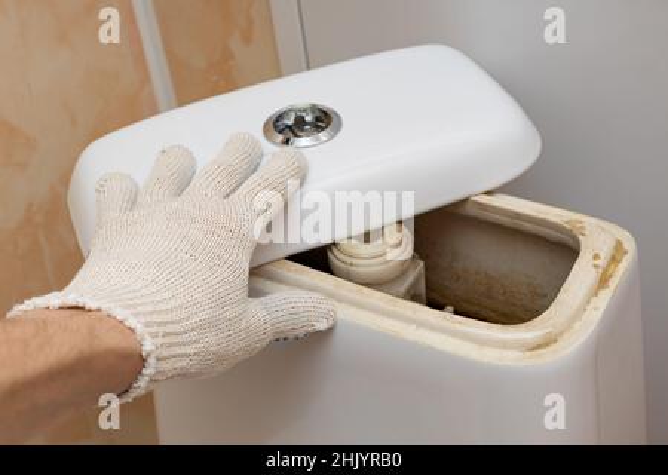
Q: What's the biggest dimension of the toilet tank lid @ (371, 147)?
A: approximately 34.9 centimetres
Q: Need the glove cuff @ (113, 313)'s length.
A: approximately 9.5 centimetres
Q: How far back from the lens is the glove cuff @ (113, 313)?
A: approximately 97.7 centimetres
Q: what is distance of the toilet tank lid @ (371, 147) to the camera
A: approximately 109.9 centimetres
